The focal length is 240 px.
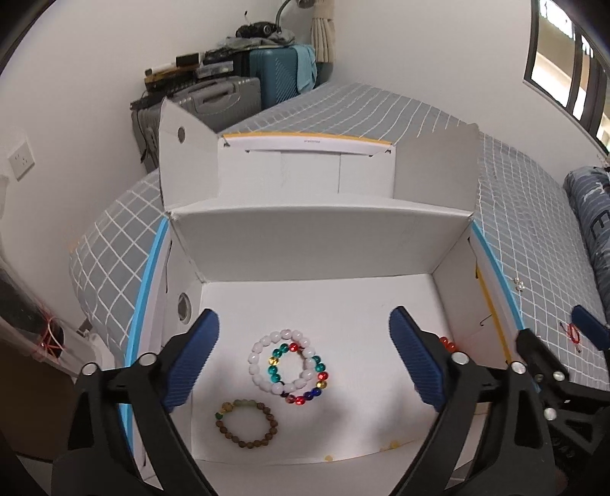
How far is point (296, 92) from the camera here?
893 mm

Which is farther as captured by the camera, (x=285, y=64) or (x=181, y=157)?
(x=285, y=64)

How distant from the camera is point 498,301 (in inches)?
7.02

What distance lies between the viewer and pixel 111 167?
1.892 ft

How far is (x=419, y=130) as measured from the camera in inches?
28.58

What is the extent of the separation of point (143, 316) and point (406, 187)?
42.6cm

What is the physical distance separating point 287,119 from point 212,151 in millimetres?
440

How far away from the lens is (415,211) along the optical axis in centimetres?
21.7

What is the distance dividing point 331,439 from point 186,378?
19.4cm

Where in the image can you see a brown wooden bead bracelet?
(246, 424)

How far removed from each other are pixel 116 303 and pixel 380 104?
3.525ft

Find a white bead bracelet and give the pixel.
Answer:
(263,363)

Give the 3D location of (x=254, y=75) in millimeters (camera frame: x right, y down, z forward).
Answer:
(-194, -688, 718)

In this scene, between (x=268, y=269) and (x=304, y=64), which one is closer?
(x=268, y=269)

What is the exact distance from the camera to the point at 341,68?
94.9cm

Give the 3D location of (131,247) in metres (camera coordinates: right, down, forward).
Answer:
(-0.278, -0.006, 0.305)

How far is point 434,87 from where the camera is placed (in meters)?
0.779

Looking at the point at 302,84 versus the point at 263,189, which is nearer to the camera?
the point at 263,189

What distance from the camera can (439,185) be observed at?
290mm

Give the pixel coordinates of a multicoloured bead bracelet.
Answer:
(313, 382)

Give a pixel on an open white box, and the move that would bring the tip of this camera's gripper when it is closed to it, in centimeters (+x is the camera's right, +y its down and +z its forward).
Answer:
(320, 233), offset (1.7, -5.2, 10.0)
